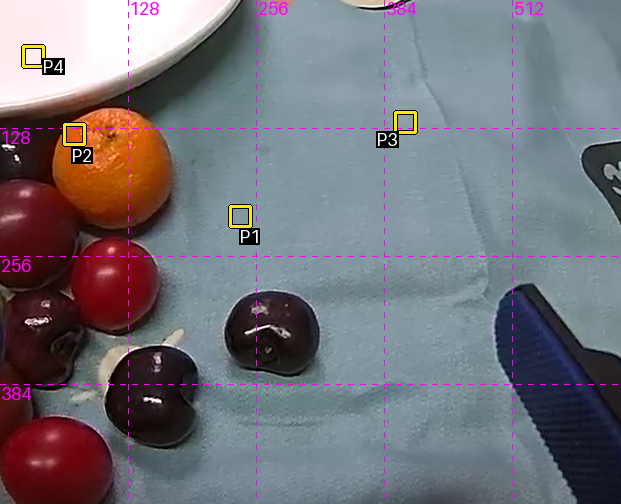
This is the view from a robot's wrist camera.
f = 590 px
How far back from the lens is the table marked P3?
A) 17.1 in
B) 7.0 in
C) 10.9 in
C) 10.9 in
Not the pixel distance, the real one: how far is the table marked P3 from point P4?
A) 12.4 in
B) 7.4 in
B) 7.4 in
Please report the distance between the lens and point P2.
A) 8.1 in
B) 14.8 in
A) 8.1 in
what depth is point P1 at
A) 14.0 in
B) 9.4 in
B) 9.4 in
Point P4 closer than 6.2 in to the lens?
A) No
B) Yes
A) No
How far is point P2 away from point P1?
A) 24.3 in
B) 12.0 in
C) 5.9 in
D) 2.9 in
D) 2.9 in
